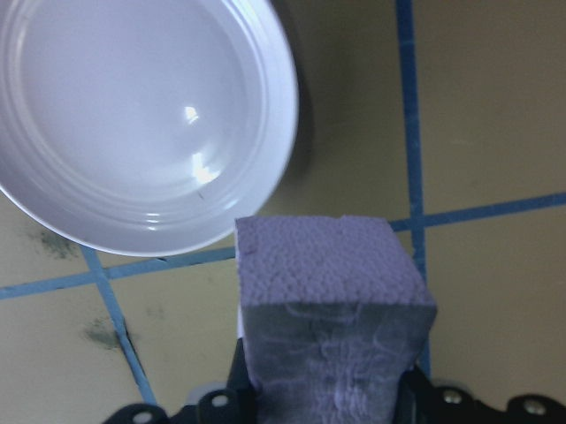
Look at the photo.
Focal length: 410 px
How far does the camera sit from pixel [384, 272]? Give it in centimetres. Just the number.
12
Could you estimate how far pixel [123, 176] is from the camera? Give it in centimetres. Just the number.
27
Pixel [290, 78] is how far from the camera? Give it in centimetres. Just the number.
24
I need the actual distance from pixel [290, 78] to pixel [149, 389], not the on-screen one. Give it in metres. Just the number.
0.28
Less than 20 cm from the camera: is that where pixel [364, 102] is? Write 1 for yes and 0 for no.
0
